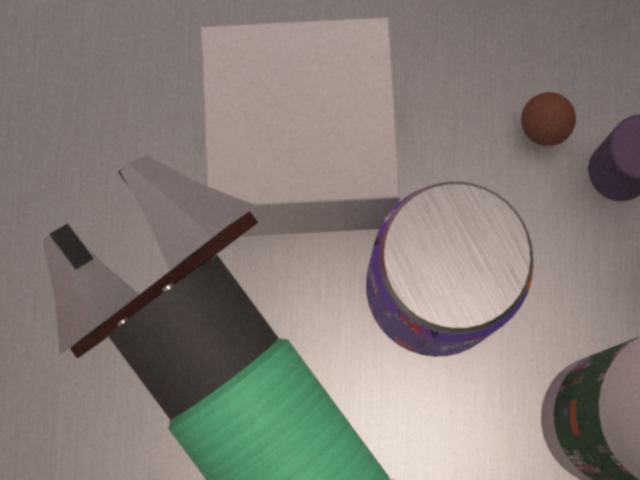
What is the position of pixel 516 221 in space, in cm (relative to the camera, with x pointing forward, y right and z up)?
(60.6, 9.9, 0.9)

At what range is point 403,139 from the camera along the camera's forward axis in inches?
28.88

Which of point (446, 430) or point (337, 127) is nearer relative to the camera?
point (337, 127)

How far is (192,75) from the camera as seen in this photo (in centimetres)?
74.1

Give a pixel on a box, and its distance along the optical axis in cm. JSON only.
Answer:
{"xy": [302, 122], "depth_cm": 64.4}

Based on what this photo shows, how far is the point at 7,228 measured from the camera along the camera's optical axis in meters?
0.724

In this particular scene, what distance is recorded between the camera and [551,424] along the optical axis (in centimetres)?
67.1

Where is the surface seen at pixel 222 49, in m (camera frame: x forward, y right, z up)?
(0.651, -0.053, 0.103)

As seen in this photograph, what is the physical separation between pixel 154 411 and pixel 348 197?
18.0cm

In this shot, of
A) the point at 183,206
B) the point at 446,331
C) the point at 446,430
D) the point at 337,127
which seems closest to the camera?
the point at 183,206

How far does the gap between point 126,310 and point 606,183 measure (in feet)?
1.050

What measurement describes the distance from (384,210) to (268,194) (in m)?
0.071

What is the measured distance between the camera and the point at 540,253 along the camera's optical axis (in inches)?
28.38

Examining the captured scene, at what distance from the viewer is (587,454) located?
60.6cm

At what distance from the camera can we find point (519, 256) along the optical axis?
0.603 metres

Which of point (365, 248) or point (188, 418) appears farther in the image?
point (365, 248)

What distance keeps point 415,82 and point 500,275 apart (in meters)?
0.183

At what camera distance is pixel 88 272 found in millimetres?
531
